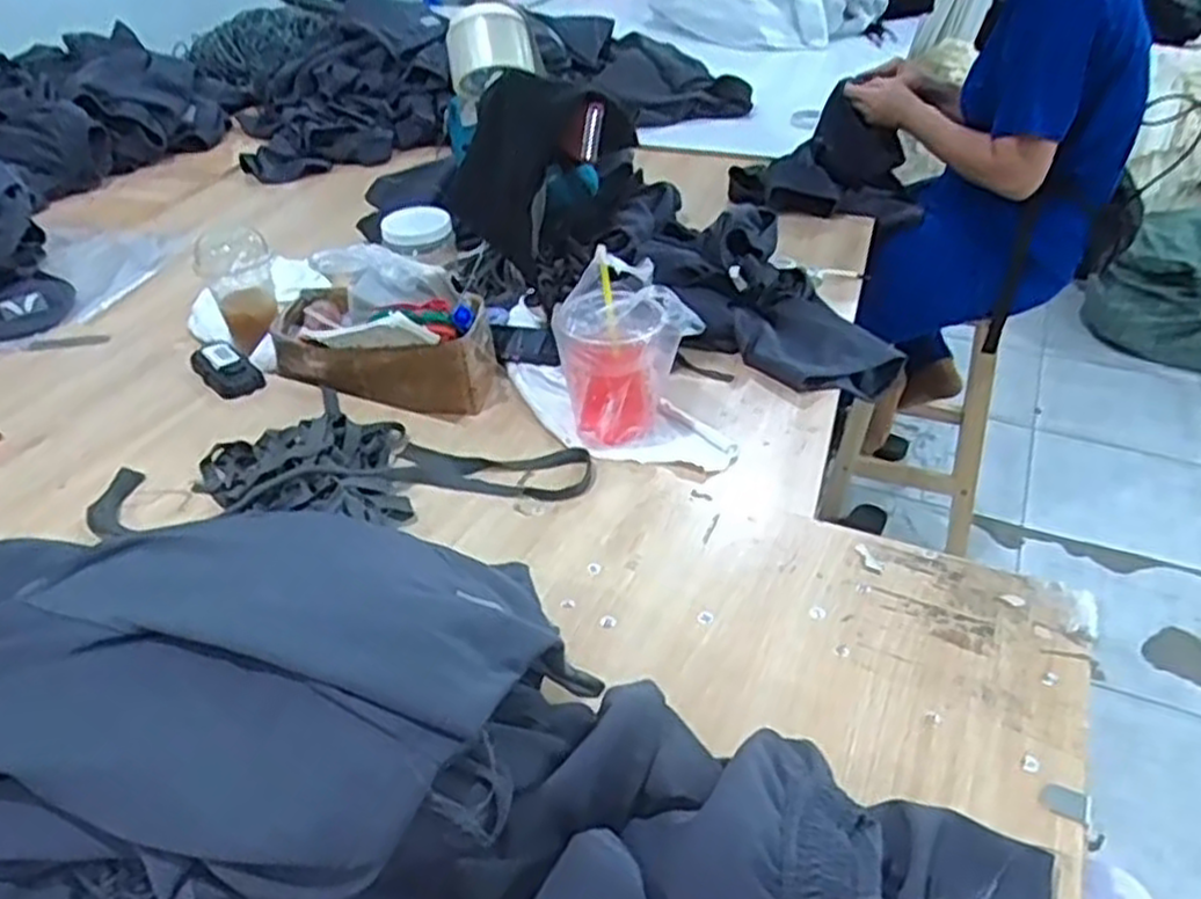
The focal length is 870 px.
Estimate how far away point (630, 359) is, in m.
0.89
